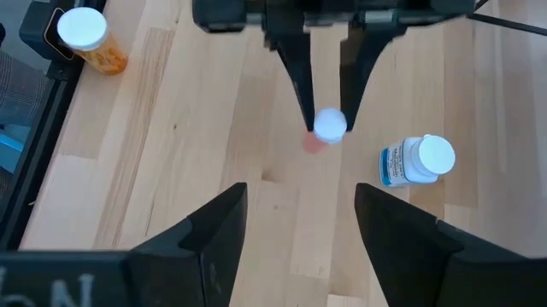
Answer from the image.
Can you tell how far the surface at (219, 96) is from the camera?
(a) 34.6 centimeters
(b) 4.8 centimeters
(c) 9.3 centimeters
(d) 17.9 centimeters
Answer: (a)
Can you tell how far the surface at (144, 112) is from the camera?
(a) 33.1 centimeters
(b) 22.2 centimeters
Answer: (a)
Can you tell how far the surface at (456, 88) is from the camera?
(a) 63.9 centimeters
(b) 39.1 centimeters
(c) 23.9 centimeters
Answer: (b)
